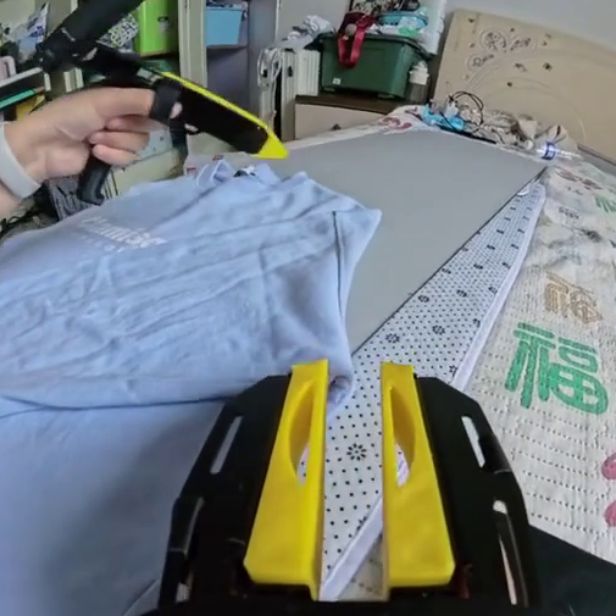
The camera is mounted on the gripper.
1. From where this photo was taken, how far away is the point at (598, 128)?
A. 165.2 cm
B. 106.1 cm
A.
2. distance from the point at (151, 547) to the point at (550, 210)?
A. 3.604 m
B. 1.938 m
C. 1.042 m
C.
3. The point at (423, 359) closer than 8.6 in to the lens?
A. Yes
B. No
B.
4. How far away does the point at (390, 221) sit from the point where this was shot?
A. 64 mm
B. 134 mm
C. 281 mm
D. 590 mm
D.
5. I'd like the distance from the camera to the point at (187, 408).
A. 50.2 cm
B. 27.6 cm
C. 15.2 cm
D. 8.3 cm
B.
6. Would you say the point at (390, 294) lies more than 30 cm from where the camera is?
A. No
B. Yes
B.
